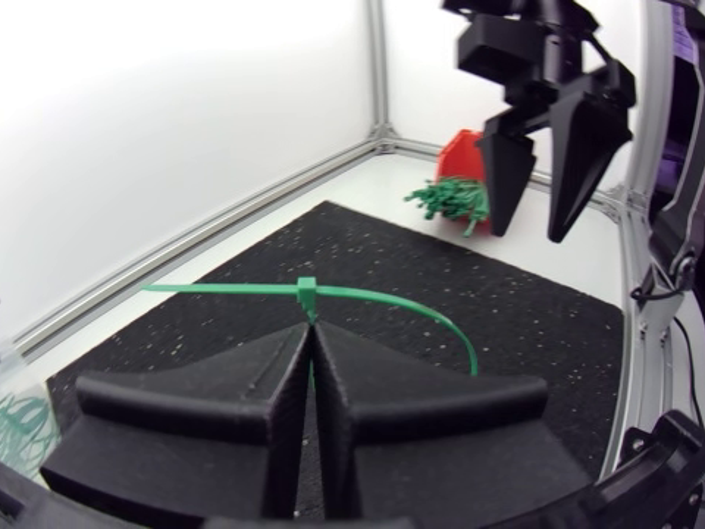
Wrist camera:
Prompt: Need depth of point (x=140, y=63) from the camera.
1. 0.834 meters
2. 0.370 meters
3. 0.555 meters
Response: 2

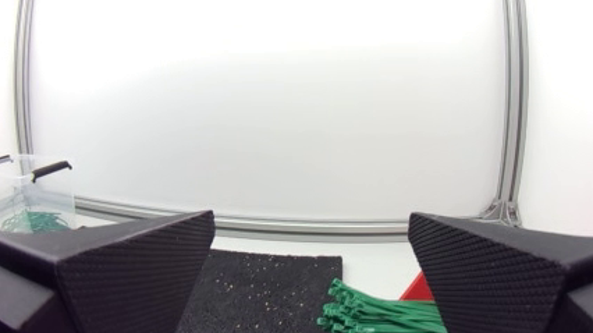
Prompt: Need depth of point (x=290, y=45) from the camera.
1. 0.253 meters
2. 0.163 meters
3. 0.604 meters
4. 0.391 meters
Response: 3

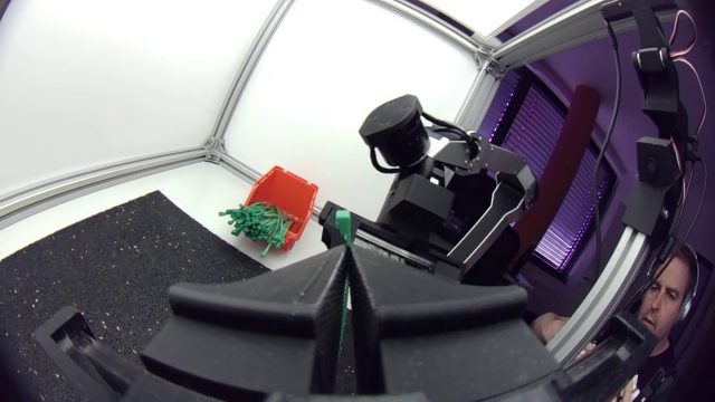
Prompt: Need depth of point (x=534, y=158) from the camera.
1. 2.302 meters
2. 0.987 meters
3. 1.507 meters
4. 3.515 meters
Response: 1

